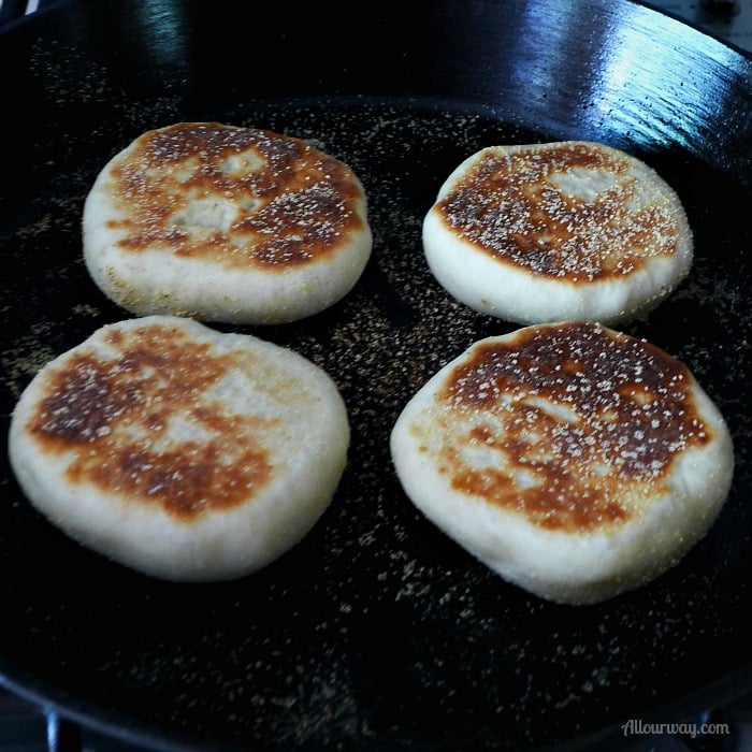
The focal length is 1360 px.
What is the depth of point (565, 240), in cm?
43.7
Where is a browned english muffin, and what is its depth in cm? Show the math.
Position in the image: (565, 460)
Endpoints: (394, 434), (729, 482)
Span in pixels = sqrt((729 - 394)^2 + (482 - 434)^2) = 338 px
Actual span ≈ 9.3 cm
Depth = focal length * actual span / span in pixels = 1360 * 9.3 / 338 = 37.4 cm
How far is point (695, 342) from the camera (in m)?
0.438
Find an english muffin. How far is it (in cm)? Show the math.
Position in the image: (179, 448)
Endpoints: (12, 432), (344, 461)
Span in pixels = sqrt((344 - 12)^2 + (461 - 432)^2) = 333 px
Actual span ≈ 9.2 cm
Depth = focal length * actual span / span in pixels = 1360 * 9.2 / 333 = 37.6 cm
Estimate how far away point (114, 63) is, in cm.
49.9
